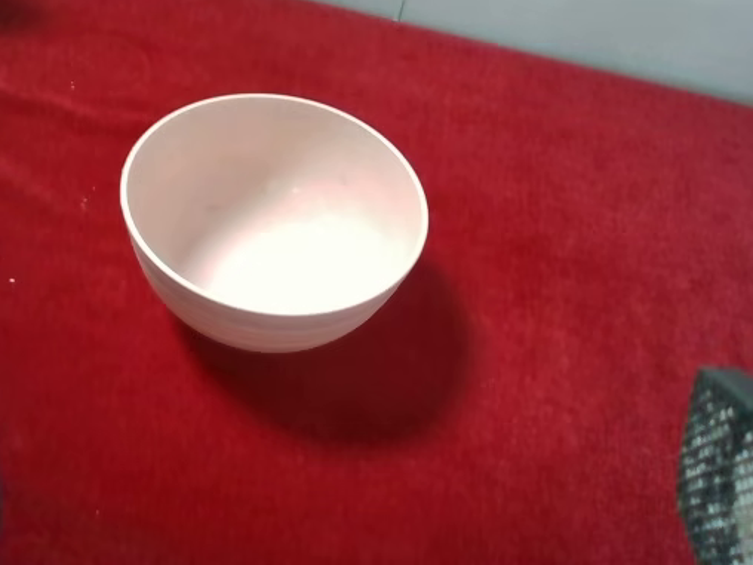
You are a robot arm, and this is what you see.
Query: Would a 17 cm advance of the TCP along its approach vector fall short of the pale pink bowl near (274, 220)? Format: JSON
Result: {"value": true}
